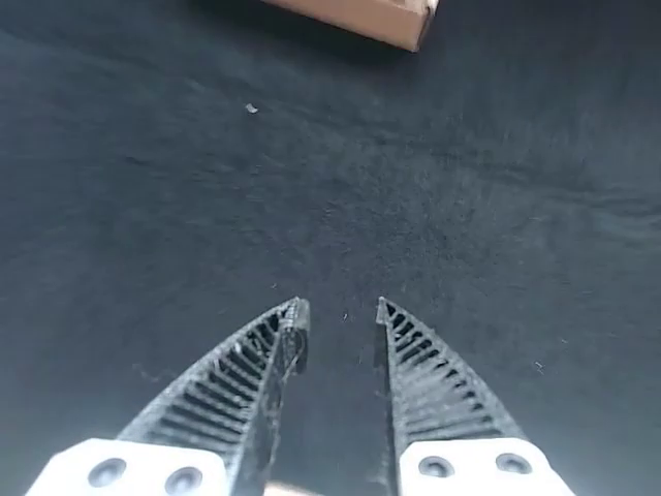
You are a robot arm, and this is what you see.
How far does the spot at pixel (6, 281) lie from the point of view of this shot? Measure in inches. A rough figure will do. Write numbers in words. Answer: ten inches
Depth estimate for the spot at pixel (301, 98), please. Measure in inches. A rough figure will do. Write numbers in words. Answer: eleven inches
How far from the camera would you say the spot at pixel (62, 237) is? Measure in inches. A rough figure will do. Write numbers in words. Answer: ten inches
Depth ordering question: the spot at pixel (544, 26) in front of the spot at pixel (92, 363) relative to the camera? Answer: no
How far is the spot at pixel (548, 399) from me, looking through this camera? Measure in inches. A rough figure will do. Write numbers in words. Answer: ten inches
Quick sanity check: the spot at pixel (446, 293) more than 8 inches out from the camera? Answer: yes
